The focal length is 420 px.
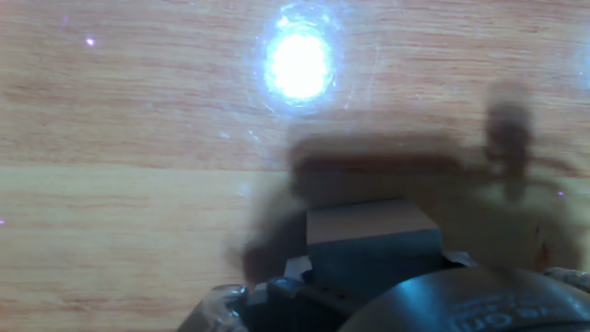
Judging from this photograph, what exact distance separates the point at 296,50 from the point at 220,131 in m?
0.063

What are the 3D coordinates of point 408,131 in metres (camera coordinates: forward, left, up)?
(0.243, -0.063, 0.022)

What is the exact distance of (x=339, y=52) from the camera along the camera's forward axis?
23.6 centimetres

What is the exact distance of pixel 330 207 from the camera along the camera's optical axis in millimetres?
246

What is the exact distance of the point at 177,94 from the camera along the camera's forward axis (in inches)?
9.41

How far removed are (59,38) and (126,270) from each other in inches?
5.48

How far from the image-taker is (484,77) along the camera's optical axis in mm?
238

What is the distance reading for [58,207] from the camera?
0.248 meters

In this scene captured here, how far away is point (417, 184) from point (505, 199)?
0.053m

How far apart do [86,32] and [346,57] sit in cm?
14.6

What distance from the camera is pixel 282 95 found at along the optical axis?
23.9 cm

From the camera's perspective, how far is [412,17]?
0.765 feet

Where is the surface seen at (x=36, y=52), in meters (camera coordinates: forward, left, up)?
(0.235, 0.149, 0.066)

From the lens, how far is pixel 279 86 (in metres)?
0.239

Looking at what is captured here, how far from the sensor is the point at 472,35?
0.770 ft

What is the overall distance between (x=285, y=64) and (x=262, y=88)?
19mm

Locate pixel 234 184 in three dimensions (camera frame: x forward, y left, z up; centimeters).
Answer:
(24.7, 3.9, -1.0)

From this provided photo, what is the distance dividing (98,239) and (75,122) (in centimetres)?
7.0
